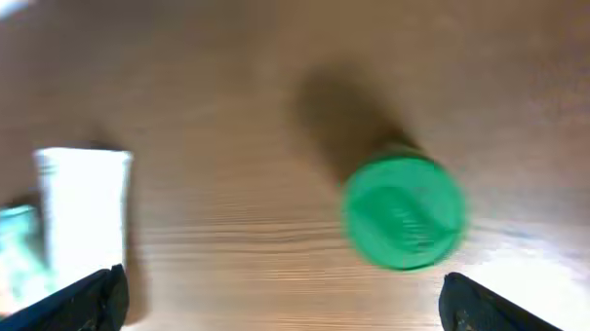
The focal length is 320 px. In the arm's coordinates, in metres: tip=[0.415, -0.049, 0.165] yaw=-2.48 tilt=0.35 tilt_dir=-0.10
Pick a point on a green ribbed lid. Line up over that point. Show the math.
Green ribbed lid: pixel (405, 212)
Spot straight below the gripper: (331, 178)
Offset right in the picture ≈ 0.048 m
Offset up in the picture ≈ 0.001 m
Picture right, in the arm's axes = (cos(yaw), sin(yaw)) = (cos(-2.48), sin(-2.48)) = (-0.789, -0.614)
Picture up, in the arm's axes = (-sin(yaw), cos(yaw)) = (0.614, -0.789)
Move = offset right · picture right + offset up · picture up = 0.048 · (-0.789, -0.614) + 0.001 · (0.614, -0.789) = (-0.037, -0.030) m
New position = tip + move = (0.415, -0.049) + (-0.037, -0.030) = (0.378, -0.079) m
Distance to move = √((-0.037)² + (-0.030)²) = 0.048 m
Lined up before the move (within 0.02 m)? 0.048 ≥ 0.02, so no
